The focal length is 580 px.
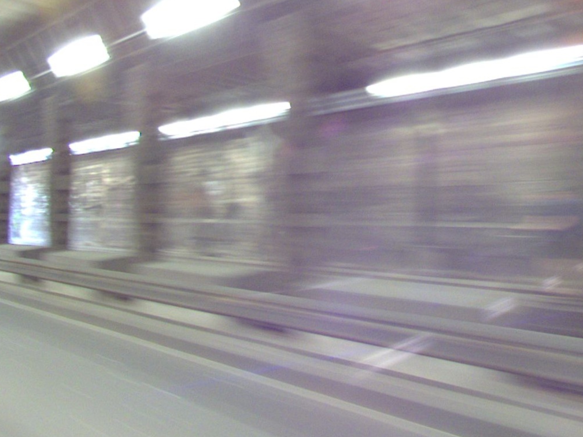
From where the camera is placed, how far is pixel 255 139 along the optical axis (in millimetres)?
17123

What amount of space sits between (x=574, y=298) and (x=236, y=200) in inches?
433

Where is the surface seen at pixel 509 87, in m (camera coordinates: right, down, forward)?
(4.25, -2.48, 10.68)

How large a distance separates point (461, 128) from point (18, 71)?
9143 mm

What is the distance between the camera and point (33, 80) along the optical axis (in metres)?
12.3

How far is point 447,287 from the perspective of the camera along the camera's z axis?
11377 mm

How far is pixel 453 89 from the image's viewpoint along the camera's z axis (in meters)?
11.6

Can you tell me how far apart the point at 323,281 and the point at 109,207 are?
1352 centimetres

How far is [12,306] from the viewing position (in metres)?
10.6

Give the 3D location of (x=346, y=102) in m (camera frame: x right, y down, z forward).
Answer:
(1.36, -2.77, 13.97)

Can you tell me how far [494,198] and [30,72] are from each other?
9699 mm

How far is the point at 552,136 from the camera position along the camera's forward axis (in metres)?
10.2

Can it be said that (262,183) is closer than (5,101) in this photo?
No

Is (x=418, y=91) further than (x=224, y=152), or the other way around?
(x=224, y=152)

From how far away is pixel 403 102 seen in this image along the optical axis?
12.7 m

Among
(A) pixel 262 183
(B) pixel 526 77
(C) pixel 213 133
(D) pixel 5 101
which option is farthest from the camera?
(C) pixel 213 133

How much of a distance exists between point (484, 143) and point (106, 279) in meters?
7.41

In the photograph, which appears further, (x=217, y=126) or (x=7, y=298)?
(x=217, y=126)

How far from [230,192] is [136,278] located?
10.1m

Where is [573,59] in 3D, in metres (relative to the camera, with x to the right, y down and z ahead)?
(2.06, -1.14, 3.95)

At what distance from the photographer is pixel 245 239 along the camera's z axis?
17.3 m

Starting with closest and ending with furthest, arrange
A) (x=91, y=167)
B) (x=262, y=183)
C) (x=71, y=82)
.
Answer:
1. (x=71, y=82)
2. (x=262, y=183)
3. (x=91, y=167)

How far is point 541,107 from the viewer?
10.4m
